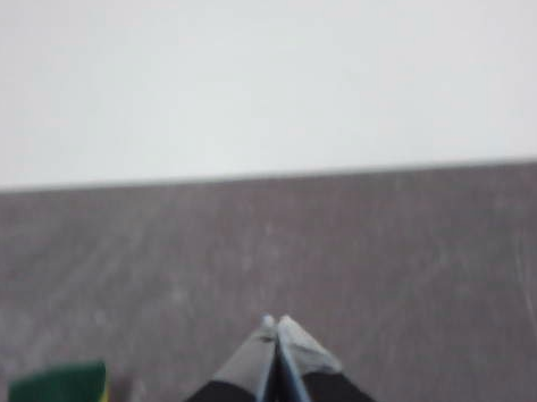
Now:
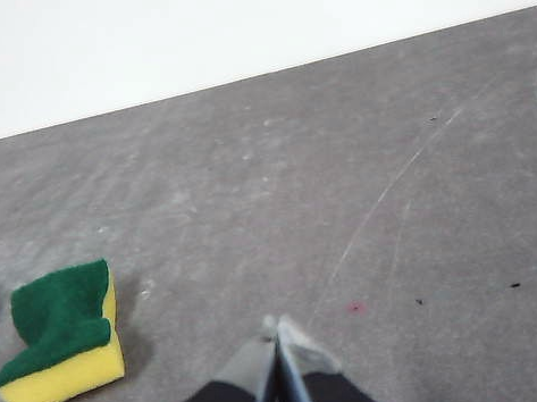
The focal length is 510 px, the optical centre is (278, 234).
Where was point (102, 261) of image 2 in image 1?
[101, 365]
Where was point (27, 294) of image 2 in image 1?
[27, 389]
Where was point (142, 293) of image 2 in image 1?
[133, 397]
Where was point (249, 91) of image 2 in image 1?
[254, 191]
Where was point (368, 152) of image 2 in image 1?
[360, 284]
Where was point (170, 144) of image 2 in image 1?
[174, 234]
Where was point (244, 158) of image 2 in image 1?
[244, 264]
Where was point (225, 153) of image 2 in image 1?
[226, 255]
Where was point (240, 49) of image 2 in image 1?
[251, 150]
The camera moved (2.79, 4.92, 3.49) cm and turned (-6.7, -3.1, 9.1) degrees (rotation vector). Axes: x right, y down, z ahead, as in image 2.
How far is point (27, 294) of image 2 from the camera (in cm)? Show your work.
In image 1: (27, 389)
Lens distortion: small
Without the rotation = (27, 389) rotated by (6.7, 3.1, -9.1) degrees = (89, 356)
Shift in x = 89 - 27 = 62 px
Pixels from centre = 89 - 278 = -189 px
Depth = (focal length * move right - pixels from centre * move ahead) / shift = (510 * 2.79 - (-189) * 3.49) / 62 = (1422.9 - (-659.61)) / 62 = 2082.51 / 62 = 33.6 cm
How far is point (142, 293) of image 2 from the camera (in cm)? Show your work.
In image 1: (133, 397)
Lens distortion: small
Without the rotation = (133, 397) rotated by (6.7, 3.1, -9.1) degrees = (188, 350)
Shift in y = 350 - 293 = 57 px
Pixels from centre = 350 - 234 = 116 px
Depth = (focal length * move down - pixels from centre * move ahead) / shift = (510 * 4.92 - 116 * 3.49) / 57 = (2509.2 - 404.84) / 57 = 2104.36 / 57 = 36.9 cm
